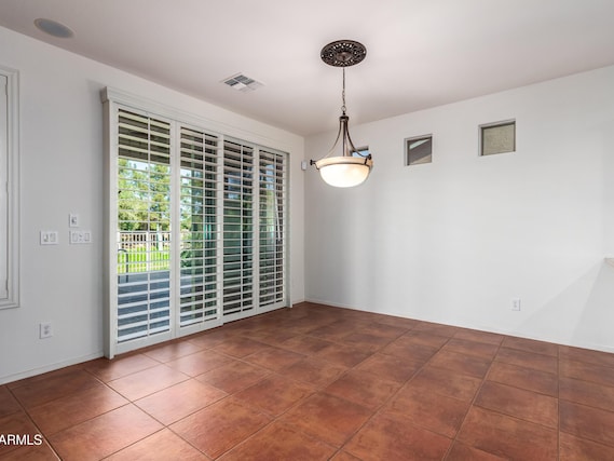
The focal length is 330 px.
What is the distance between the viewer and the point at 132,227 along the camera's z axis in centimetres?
314

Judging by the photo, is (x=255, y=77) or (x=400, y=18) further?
(x=255, y=77)

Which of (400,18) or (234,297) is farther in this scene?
(234,297)

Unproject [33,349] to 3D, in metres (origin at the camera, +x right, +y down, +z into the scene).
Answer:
(-2.17, 0.94, 2.63)

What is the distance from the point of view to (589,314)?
10.3 feet

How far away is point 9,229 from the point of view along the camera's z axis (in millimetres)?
2496

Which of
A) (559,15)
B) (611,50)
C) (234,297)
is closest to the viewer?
(559,15)

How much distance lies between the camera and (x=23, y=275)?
8.46ft

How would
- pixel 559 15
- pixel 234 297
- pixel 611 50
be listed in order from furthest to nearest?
1. pixel 234 297
2. pixel 611 50
3. pixel 559 15

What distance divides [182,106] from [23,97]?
142cm

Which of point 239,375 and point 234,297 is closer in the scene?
point 239,375

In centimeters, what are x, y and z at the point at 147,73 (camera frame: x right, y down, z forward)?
(-156, -153, 322)

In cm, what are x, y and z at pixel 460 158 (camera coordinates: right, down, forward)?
(182, -86, 389)

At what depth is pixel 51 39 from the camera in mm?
2637

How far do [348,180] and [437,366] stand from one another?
5.77 ft

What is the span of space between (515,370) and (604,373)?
69cm

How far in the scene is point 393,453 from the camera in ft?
5.61

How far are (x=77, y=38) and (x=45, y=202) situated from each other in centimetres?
133

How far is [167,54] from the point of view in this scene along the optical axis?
2860 mm

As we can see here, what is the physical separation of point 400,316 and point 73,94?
14.0ft

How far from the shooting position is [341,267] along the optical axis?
4.93 meters

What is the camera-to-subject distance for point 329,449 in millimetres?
1748

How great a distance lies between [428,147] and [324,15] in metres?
2.39
